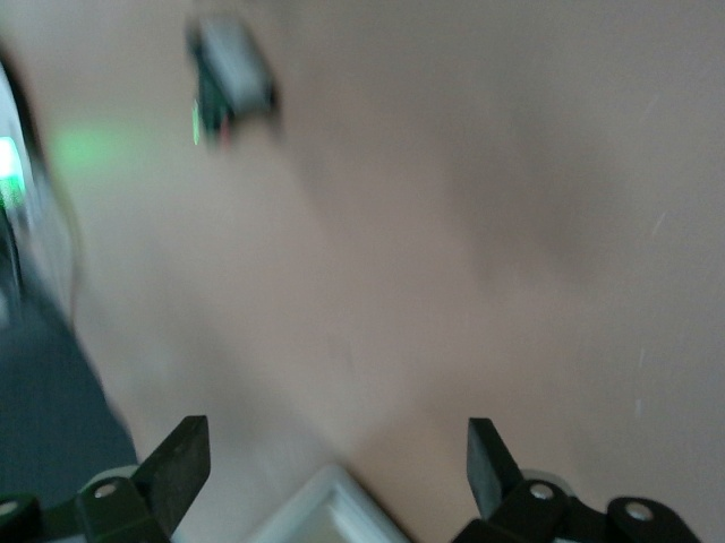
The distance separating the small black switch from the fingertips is 0.193m.
